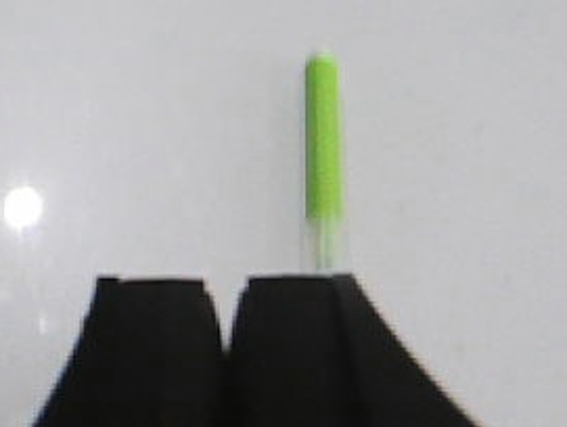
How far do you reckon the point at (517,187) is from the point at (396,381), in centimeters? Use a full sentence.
From the point at (517,187) to the point at (396,381) it is 38.8 centimeters.
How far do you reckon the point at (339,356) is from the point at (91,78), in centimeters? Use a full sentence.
From the point at (339,356) to the point at (91,78) it is 41.3 centimeters.
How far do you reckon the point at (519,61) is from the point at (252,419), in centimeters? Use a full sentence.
From the point at (519,61) to the point at (252,419) it is 44.2 centimeters.
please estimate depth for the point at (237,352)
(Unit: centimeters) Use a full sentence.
From where the picture was taken, the point at (237,352) is about 10.6 centimeters away.
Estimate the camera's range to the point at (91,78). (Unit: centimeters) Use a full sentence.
Relative to the camera, the point at (91,78) sits at a depth of 49.7 centimeters.
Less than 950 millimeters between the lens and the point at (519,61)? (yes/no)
yes
